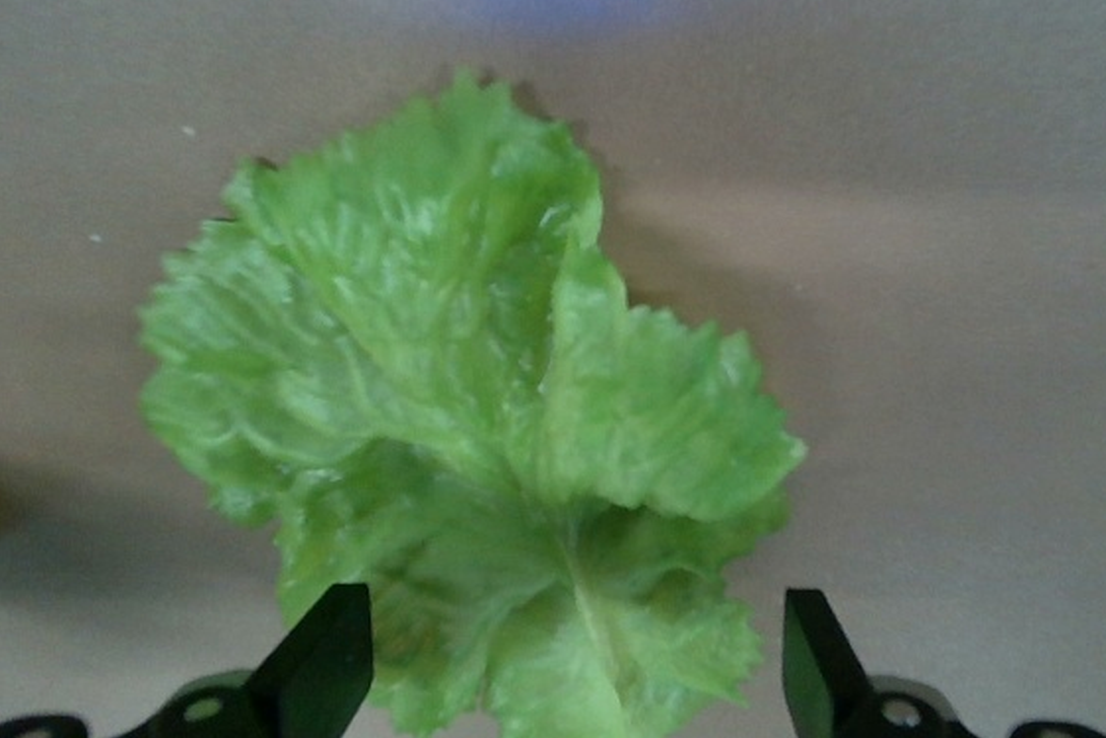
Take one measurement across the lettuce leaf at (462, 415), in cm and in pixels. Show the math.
Physical span ≈ 15.0 cm
Edge pixels: (249, 164), (706, 702)
Span in the image = √((706 − 249)² + (702 − 164)²) = 706 px
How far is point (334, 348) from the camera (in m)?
0.139
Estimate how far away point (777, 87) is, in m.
0.129
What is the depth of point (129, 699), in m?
0.204
